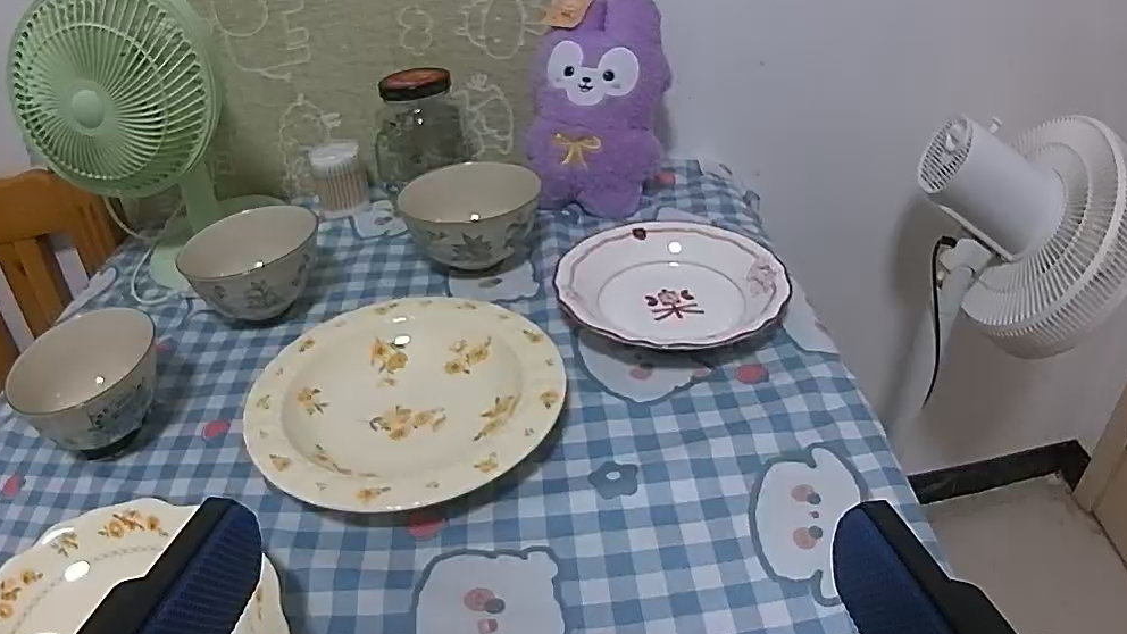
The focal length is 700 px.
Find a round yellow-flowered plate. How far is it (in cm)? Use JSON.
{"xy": [395, 407], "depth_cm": 45.5}
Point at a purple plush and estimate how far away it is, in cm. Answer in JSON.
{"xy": [604, 73], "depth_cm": 63.1}
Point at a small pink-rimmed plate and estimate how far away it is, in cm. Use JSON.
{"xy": [661, 283], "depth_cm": 55.7}
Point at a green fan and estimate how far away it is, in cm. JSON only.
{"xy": [111, 89], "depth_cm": 47.0}
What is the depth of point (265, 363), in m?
0.52
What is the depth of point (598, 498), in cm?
38.4
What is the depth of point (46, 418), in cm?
36.5
